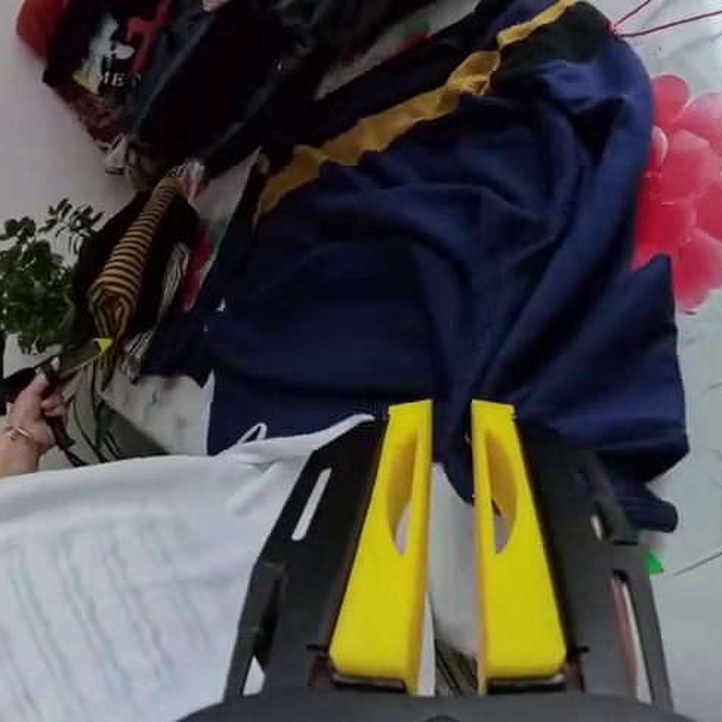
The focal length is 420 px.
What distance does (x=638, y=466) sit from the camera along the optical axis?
173mm

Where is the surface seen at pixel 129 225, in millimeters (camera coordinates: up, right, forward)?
(244, -412, 672)

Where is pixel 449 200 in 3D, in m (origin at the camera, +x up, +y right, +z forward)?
(0.127, 0.065, 0.310)

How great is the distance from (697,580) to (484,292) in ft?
0.696

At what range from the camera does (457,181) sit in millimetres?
320

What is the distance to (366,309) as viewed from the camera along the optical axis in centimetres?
35.0

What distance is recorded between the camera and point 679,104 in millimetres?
205

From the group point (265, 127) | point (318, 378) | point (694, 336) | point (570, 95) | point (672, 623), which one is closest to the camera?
point (672, 623)

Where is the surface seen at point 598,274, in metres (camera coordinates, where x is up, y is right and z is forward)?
(0.054, 0.135, 0.214)

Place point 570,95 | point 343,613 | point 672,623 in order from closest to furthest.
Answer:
point 343,613
point 672,623
point 570,95

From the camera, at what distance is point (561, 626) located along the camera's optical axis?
0.053 metres

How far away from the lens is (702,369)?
0.554 ft

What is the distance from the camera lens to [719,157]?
0.180 metres

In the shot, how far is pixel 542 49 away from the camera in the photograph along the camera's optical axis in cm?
29.1

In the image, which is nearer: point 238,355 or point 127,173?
point 238,355

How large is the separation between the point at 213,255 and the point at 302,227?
0.914ft

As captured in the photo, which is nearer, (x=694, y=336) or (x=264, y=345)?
(x=694, y=336)

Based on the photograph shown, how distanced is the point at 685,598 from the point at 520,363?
0.515 feet

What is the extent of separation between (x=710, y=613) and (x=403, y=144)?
0.442 metres

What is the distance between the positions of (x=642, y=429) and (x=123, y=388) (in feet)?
3.293

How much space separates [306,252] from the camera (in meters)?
0.438

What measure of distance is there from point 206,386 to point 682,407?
54.2 cm

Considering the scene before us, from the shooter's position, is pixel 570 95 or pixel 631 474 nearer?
pixel 631 474
